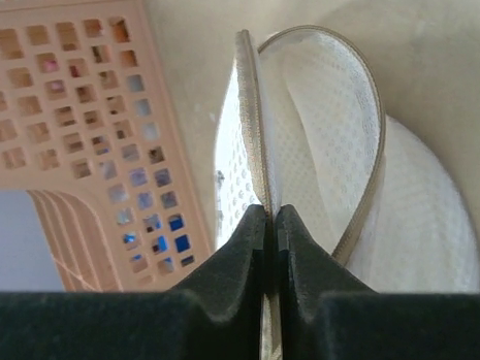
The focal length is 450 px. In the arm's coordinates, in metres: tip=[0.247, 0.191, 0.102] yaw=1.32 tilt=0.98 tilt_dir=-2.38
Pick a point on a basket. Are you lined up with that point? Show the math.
Basket: at (2, 96)
Where the gripper would land if lowered straight down: (425, 151)
Offset right in the image ≈ -0.257 m
Offset up in the image ≈ -0.008 m (as if seen from straight overhead; perspective puts the point's pixel above the landing spot)
Image right, in the arm's axes = (cos(yaw), sin(yaw)) = (cos(1.32), sin(1.32)) = (0.248, 0.969)
Image up, in the arm's axes = (-sin(yaw), cos(yaw)) = (-0.969, 0.248)
Move = offset right × image right + offset up × image up = -0.257 × (0.248, 0.969) + (-0.008) × (-0.969, 0.248) = (-0.056, -0.251) m
Target = tip + move = (0.247, 0.191) + (-0.056, -0.251) = (0.191, -0.060) m
Length of the move = √((-0.056)² + (-0.251)²) = 0.257 m
Lined up (within 0.02 m)? 0.257 ≥ 0.02, so no
